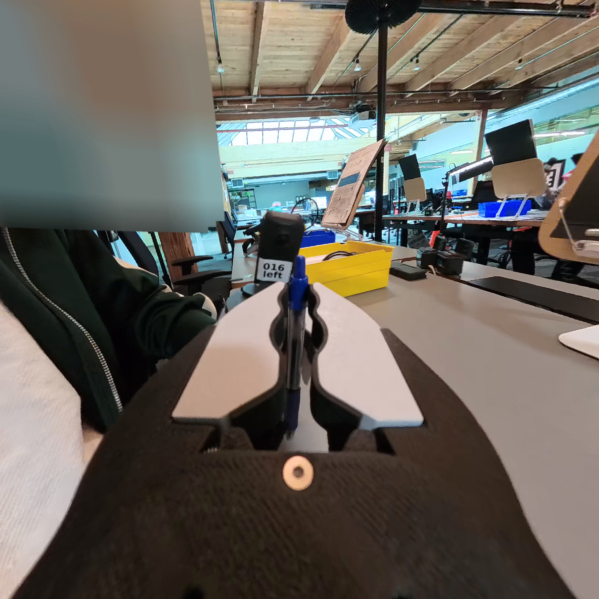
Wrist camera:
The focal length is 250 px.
the spot at [246, 77] depth from viewpoint: 190.3 inches
sensor-to-spot at [298, 51] distance: 165.6 inches
the spot at [573, 404] depth estimate: 10.4 inches
camera range gap the spot at [397, 29] over the spot at [358, 258]: 132.4 inches
the spot at [93, 368] distance from viewpoint: 9.2 inches
